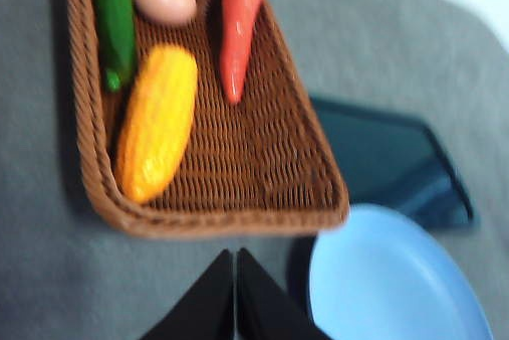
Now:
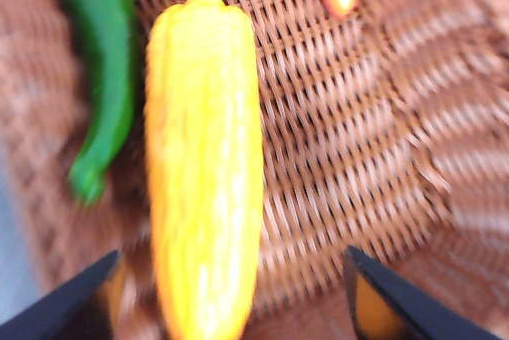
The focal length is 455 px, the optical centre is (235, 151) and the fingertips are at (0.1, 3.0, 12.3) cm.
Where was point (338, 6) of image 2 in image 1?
[232, 95]
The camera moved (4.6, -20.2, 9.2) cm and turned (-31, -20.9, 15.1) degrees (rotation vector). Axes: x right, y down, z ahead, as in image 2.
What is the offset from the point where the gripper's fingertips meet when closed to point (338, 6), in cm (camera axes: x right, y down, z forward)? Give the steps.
In image 1: (232, 95)
Lens distortion: small
Without the rotation = (232, 95) rotated by (31, 20.9, -15.1) degrees = (369, -244)
Parallax in y = -244 - 6 = -250 px
Pixels from centre = -244 - 151 = -395 px
Depth = (focal length * move down - pixels from centre * move ahead) / parallax = (455 * (-20.2) - (-395) * 9.2) / (-250) = (-9191 - (-3634)) / (-250) = -5557 / (-250) = 22.2 cm
Right of the camera = (x - centre x) * depth / focal length = (338 - 235) * 22.2 / 455 = 5.0 cm
Down from the camera = (y - centre y) * depth / focal length = (6 - 151) * 22.2 / 455 = -7.1 cm
From the fingertips = (right, down, depth) - fingertips = (5.0, -7.1, 22.2) - (0.1, 3.0, 12.3) = (4.9, -10.1, 9.9) cm
Between the fingers? no
